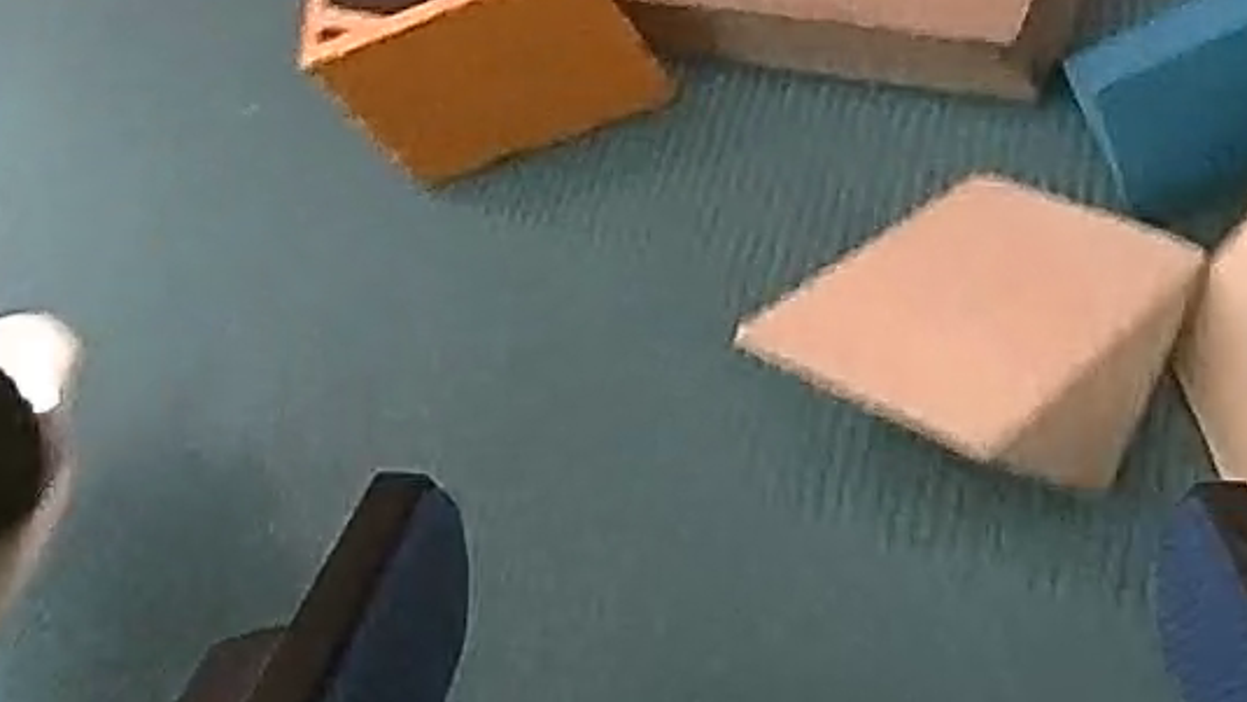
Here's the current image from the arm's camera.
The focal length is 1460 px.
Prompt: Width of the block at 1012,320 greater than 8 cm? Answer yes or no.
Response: no

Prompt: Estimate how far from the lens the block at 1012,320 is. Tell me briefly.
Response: Looks like 13.7 cm.

